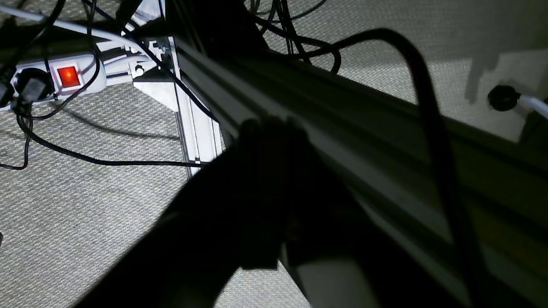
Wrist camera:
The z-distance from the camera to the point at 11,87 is 43.7 centimetres.
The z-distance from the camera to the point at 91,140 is 56.0 centimetres.
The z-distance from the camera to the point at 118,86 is 53.7 centimetres.
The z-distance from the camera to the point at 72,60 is 46.0 centimetres.
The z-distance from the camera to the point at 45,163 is 54.9 centimetres.
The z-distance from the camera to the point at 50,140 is 53.5 centimetres.
